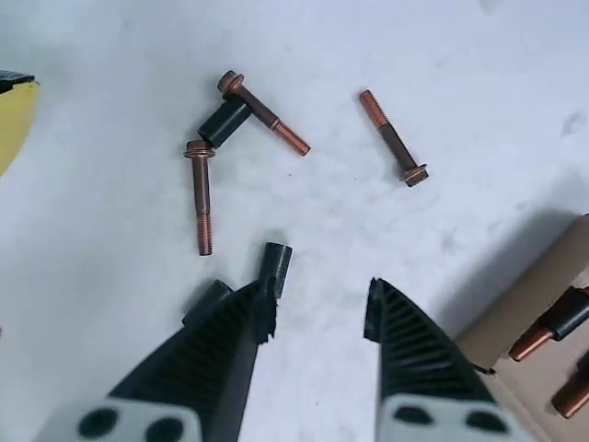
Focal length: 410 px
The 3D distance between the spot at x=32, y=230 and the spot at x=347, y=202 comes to 19 centimetres.
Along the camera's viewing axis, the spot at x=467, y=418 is 7 centimetres out.
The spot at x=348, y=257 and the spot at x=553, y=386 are 17 centimetres apart.
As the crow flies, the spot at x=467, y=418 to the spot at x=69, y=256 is 24 centimetres.
